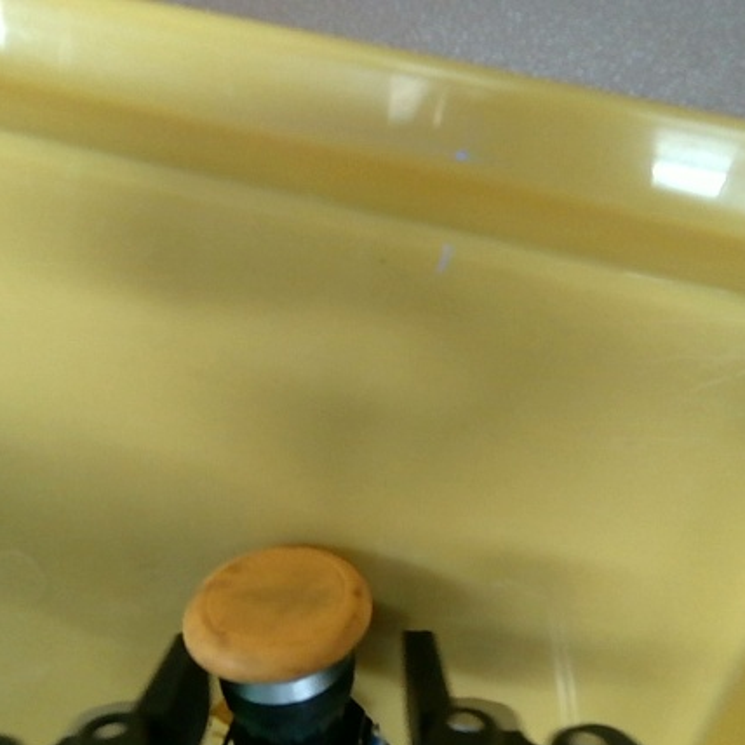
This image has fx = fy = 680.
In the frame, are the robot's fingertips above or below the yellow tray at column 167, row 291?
Below.
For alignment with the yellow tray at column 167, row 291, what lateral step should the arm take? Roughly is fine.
Left 3 centimetres.
